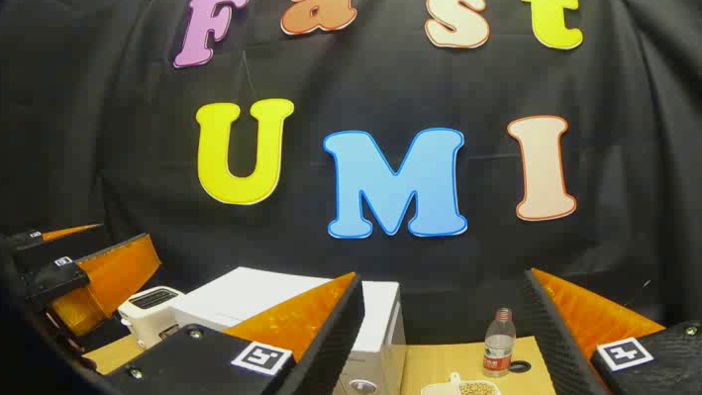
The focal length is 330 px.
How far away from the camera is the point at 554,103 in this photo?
64.1 centimetres

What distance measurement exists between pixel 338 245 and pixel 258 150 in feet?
1.10

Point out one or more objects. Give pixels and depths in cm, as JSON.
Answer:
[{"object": "small bottle", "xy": [499, 344], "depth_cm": 54.0}]

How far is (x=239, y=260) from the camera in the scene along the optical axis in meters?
0.84

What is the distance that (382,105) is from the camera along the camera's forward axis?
73.4 centimetres

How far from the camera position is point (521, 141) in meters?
0.67

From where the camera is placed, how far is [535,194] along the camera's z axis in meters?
0.68

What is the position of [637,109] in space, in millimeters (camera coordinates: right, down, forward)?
(742, -238, 545)

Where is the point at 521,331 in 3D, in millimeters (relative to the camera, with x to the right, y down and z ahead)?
(409, 429, 685)

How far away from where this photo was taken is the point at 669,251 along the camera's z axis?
492 mm

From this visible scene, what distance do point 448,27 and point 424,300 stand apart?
0.81 meters

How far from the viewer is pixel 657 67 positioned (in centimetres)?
45.6

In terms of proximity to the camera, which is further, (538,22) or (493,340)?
(538,22)

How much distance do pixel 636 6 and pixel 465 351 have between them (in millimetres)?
1205

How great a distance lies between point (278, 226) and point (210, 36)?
2.291 ft

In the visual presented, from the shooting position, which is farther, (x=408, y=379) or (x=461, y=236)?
(x=461, y=236)

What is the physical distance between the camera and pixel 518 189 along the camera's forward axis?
68.6 cm

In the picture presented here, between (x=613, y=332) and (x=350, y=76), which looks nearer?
(x=613, y=332)
